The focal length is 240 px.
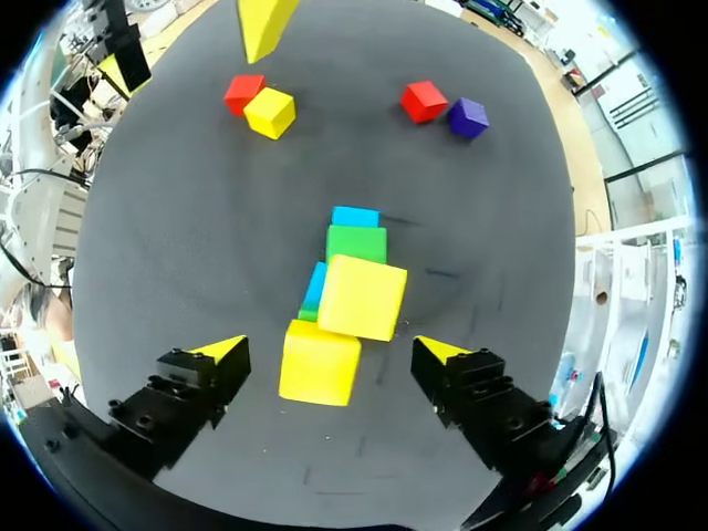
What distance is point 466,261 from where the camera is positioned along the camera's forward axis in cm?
19.0

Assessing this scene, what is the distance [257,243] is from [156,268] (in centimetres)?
10.3

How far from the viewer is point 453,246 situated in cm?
18.9

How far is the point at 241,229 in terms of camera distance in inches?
6.84

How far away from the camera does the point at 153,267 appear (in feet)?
0.536

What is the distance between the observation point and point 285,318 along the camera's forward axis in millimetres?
173

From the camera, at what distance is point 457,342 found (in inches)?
7.25

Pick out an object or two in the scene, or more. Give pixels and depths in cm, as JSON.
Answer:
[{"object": "purple cube", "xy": [466, 116], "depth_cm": 17.0}]

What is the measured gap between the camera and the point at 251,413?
0.163 meters

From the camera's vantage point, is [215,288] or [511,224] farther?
[511,224]

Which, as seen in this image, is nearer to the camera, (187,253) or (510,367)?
(187,253)

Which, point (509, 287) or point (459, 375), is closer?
point (459, 375)

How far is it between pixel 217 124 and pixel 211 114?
0.060 feet

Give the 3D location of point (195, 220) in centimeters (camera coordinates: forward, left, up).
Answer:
(17.0, 12.1, 3.1)

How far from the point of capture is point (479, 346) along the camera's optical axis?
18.6cm

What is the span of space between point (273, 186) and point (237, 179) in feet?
0.110

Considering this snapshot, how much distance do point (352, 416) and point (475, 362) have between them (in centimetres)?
15.1

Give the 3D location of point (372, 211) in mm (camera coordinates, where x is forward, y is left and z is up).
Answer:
(154, -23, 30)
